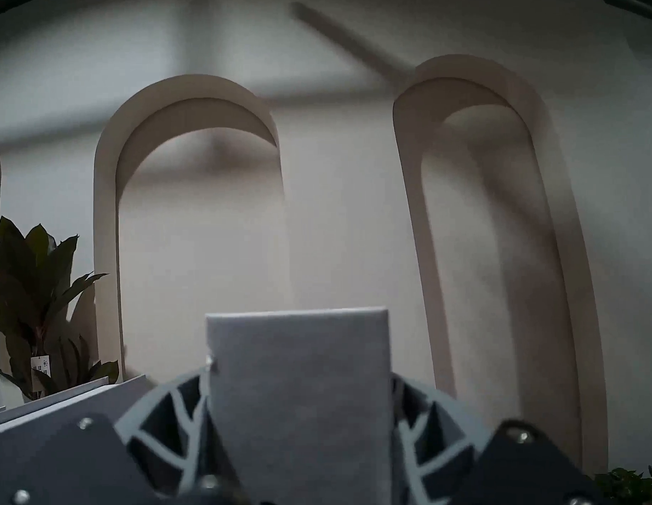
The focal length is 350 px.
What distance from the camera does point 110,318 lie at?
1353mm

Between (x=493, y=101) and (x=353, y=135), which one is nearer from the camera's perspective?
(x=353, y=135)

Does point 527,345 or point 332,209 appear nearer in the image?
point 332,209

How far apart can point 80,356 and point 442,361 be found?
1.497 m

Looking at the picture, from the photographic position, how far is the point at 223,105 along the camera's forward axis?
165.2 centimetres

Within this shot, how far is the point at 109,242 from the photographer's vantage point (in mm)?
1427

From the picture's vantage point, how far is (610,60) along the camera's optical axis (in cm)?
170.1

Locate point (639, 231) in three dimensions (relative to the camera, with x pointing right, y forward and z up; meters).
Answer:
(1.510, 1.498, 0.114)

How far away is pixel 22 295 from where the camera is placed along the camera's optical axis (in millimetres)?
1017

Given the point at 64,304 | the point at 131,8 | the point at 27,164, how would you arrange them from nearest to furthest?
the point at 64,304 < the point at 27,164 < the point at 131,8

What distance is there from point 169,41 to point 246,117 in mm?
502

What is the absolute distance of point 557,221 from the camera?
5.342ft

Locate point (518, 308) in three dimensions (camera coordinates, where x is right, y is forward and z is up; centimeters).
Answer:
(89.9, 158.1, -25.5)

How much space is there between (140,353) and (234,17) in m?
1.611

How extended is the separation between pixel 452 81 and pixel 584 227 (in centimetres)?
96.7

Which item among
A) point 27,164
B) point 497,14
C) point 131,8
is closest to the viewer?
point 27,164

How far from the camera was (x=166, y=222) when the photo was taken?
1.530 metres

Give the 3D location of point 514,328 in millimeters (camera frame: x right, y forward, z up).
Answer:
(871, 1562, -346)

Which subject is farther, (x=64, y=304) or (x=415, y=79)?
(x=415, y=79)

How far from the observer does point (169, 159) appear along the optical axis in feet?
5.198

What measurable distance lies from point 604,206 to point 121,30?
8.002ft

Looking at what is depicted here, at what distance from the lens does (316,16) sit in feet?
5.173

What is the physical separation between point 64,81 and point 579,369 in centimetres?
279.3
